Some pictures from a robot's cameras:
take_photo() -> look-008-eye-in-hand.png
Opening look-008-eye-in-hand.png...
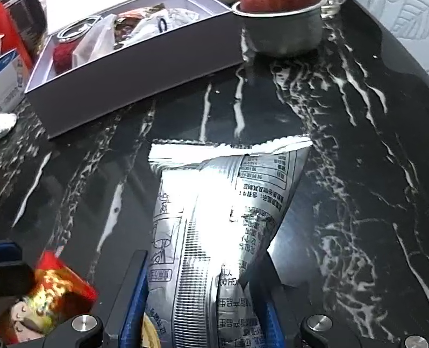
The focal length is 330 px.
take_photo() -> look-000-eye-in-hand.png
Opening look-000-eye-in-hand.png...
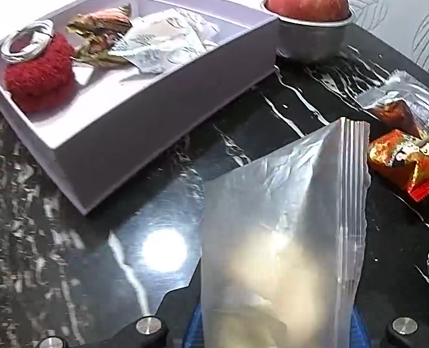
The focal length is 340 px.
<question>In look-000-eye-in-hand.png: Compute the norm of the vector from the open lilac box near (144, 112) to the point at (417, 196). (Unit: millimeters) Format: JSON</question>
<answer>{"result_mm": 179}</answer>
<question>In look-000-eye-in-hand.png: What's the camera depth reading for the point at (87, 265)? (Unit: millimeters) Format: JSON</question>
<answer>{"result_mm": 186}</answer>
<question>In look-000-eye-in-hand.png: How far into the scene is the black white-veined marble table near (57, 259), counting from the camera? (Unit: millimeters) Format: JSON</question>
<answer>{"result_mm": 189}</answer>
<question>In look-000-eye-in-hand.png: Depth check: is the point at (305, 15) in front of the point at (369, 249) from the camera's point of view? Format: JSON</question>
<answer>{"result": false}</answer>
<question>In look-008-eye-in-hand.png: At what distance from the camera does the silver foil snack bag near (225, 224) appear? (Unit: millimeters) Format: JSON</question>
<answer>{"result_mm": 91}</answer>
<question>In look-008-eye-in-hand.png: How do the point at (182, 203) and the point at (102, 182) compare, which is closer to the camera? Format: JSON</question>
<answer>{"result": "point at (182, 203)"}</answer>
